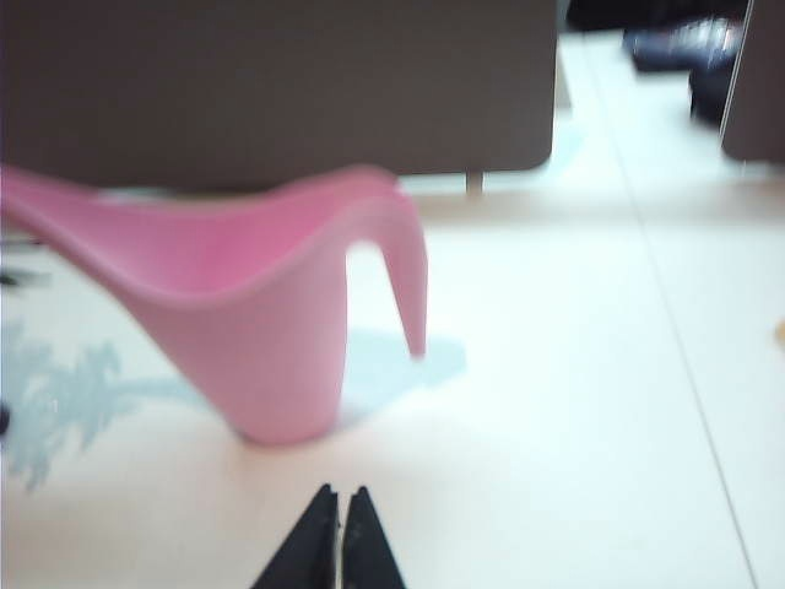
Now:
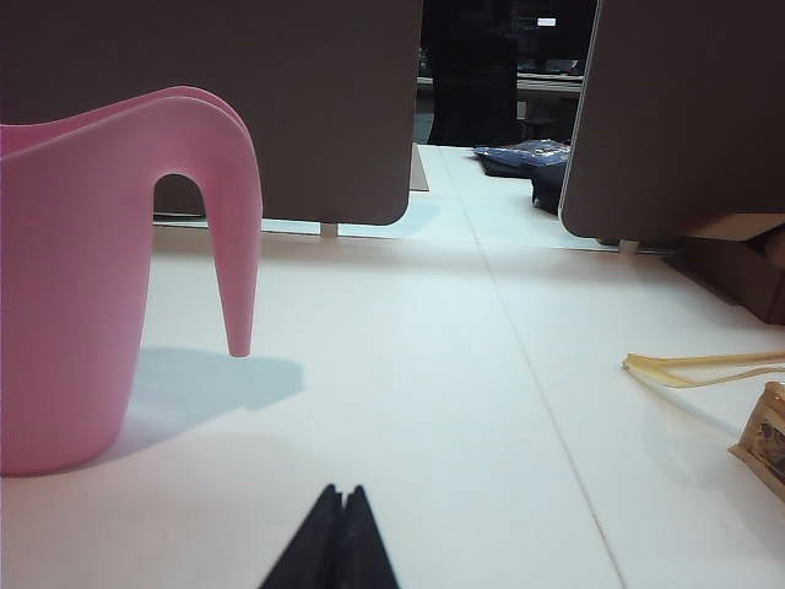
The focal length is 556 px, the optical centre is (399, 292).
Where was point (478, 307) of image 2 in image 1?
[626, 266]
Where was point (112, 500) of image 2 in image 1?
[340, 467]
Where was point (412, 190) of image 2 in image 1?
[555, 111]
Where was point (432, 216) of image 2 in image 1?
[579, 145]
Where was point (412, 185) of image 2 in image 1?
[555, 103]
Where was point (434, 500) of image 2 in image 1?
[584, 476]
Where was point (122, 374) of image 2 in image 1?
[335, 376]
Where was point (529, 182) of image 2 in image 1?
[686, 80]
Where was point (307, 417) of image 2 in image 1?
[473, 395]
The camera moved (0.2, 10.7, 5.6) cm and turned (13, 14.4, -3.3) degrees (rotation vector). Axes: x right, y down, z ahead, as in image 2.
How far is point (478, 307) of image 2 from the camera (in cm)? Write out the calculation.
In image 1: (626, 266)
Lens distortion: small
Corrected for the turn = (626, 266) rotated by (-13, -14.4, 3.3) degrees = (475, 400)
Shift in y = 400 - 307 = 93 px
Pixels from centre = 400 - 292 = 108 px
Depth = (focal length * move down - pixels from centre * move ahead) / shift = (556 * 10.7 - 108 * 5.6) / 93 = (5949.2 - 604.8) / 93 = 5344.4 / 93 = 57.5 cm
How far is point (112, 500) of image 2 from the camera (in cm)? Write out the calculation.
In image 1: (340, 467)
Lens distortion: small
Corrected for the turn = (340, 467) rotated by (-13, -14.4, 3.3) degrees = (159, 629)
Shift in y = 629 - 500 = 129 px
Pixels from centre = 629 - 292 = 337 px
Depth = (focal length * move down - pixels from centre * move ahead) / shift = (556 * 10.7 - 337 * 5.6) / 129 = (5949.2 - 1887.2) / 129 = 4062 / 129 = 31.5 cm
